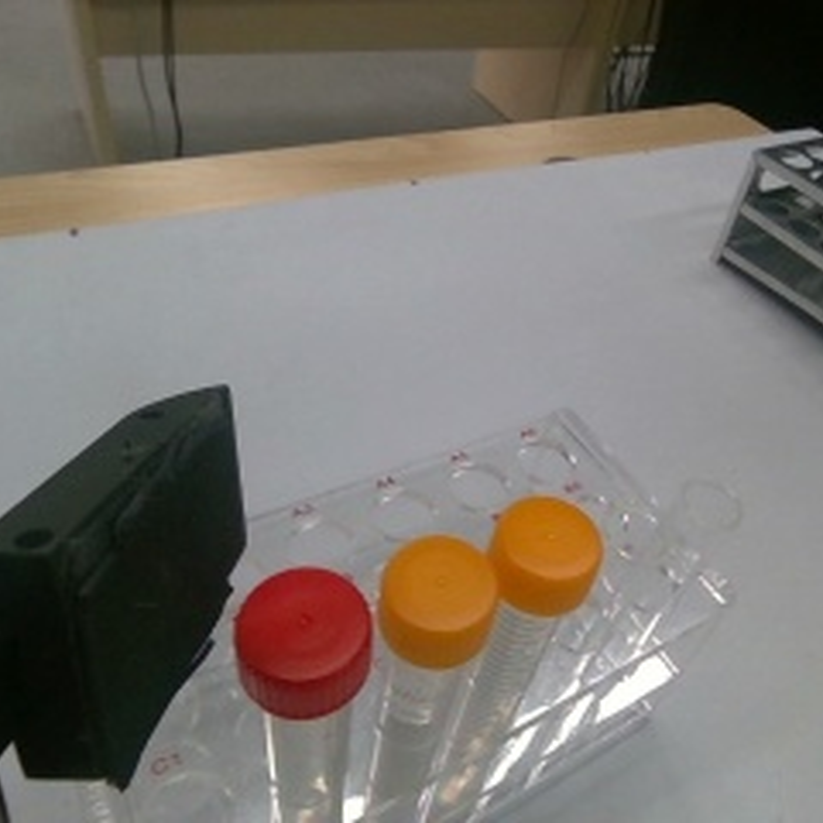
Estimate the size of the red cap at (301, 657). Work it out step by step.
Real size ≈ 2.2 cm
Edges: (301, 570), (301, 718)
Apparent size = 718 - 570 = 148 px
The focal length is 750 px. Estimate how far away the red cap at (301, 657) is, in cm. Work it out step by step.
Depth = focal length · real size / apparent size = 750 · 2.2 / 148 = 11.1 cm
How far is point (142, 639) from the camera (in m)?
0.073
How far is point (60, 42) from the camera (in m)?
2.139
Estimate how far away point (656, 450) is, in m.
0.335
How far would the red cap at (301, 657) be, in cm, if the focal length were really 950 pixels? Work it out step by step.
Depth = focal length · real size / apparent size = 950 · 2.2 / 148 = 14.1 cm
